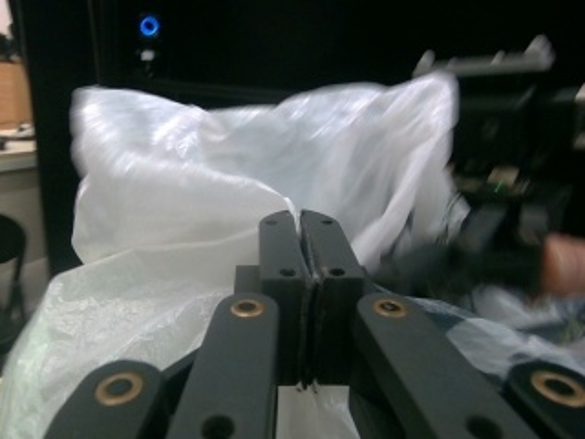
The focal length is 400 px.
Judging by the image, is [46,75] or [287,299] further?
[46,75]

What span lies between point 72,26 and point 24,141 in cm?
65.7

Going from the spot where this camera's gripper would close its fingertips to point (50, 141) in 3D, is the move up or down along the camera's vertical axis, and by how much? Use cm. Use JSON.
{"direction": "up", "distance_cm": 28.1}

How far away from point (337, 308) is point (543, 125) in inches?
5.46

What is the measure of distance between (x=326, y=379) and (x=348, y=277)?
0.075ft

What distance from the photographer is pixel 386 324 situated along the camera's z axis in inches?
2.67

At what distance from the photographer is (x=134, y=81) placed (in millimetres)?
1451

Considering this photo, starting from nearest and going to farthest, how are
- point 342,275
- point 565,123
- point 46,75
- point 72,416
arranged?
point 72,416
point 342,275
point 565,123
point 46,75

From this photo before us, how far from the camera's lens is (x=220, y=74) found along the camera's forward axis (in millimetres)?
1402

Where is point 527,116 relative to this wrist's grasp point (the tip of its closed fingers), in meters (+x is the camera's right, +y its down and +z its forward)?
(0.095, -0.048, 0.056)

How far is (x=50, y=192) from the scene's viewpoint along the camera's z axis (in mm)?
1376

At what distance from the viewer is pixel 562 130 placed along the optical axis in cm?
16.5

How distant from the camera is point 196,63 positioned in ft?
4.705

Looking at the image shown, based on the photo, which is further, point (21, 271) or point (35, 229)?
point (35, 229)

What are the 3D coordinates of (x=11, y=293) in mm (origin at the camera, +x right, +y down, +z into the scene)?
(-763, 202, 1004)

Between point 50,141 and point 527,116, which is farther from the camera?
point 50,141

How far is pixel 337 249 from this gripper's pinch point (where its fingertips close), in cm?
2.5

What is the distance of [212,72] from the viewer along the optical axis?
1.412 m

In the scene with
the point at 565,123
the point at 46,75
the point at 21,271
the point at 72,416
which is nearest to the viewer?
the point at 72,416

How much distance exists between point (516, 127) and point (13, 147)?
1.842 m

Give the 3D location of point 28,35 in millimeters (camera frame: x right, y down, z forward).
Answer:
(-835, -583, 1170)

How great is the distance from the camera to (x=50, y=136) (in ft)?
4.296

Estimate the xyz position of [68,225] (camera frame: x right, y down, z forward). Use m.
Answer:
(-0.871, 0.025, 1.461)

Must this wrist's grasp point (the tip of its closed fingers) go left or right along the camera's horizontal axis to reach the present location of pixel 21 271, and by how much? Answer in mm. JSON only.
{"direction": "left", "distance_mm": 718}

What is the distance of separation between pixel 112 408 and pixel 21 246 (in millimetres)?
1098

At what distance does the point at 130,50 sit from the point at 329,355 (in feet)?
5.261

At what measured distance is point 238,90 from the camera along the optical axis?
4.378 feet
